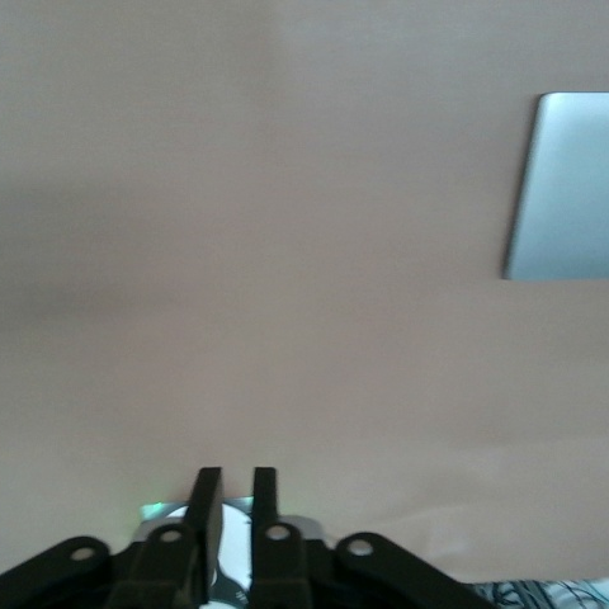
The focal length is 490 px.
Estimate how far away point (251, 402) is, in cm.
64.0
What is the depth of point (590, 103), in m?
0.52
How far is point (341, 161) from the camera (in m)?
0.53
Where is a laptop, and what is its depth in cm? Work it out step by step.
Location: (593, 221)
Edge pixels: (588, 93), (588, 277)
Span in pixels = 277 - 93 = 184 px
True span ~ 21.5 cm
Depth = focal length * true span / span in pixels = 490 * 21.5 / 184 = 57.3 cm
